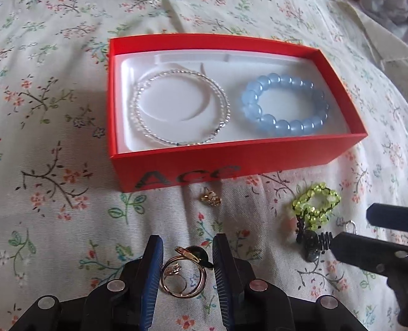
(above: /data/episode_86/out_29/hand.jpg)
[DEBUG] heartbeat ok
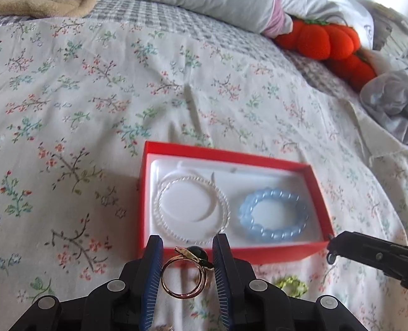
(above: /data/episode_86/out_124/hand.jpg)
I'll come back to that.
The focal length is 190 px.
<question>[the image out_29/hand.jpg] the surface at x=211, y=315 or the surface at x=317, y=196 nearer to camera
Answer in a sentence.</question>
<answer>Of the surface at x=211, y=315 and the surface at x=317, y=196, the one in front from the camera's view is the surface at x=211, y=315.</answer>
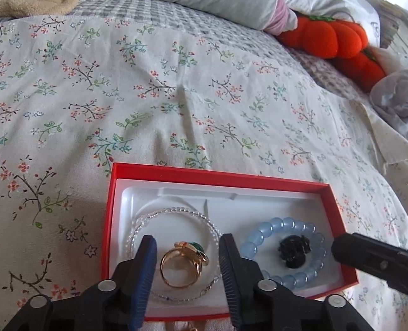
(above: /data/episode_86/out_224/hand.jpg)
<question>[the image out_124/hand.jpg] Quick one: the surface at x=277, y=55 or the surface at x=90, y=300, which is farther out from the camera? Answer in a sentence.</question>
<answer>Seen from the camera, of the surface at x=90, y=300 and the surface at x=277, y=55 the further one is the surface at x=277, y=55.</answer>
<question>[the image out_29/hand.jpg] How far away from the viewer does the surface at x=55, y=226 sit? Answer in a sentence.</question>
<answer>From where the picture was taken, the surface at x=55, y=226 is about 125 millimeters away.</answer>
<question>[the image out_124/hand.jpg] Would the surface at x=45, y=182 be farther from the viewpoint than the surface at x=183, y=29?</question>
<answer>no</answer>
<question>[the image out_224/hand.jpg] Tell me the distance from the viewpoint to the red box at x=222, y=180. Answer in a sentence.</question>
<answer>The distance between the lens and the red box at x=222, y=180 is 162 millimeters.</answer>
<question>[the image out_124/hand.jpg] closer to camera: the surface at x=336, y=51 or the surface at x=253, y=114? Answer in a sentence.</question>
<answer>Between the surface at x=253, y=114 and the surface at x=336, y=51, the nearer to the camera turns out to be the surface at x=253, y=114.</answer>
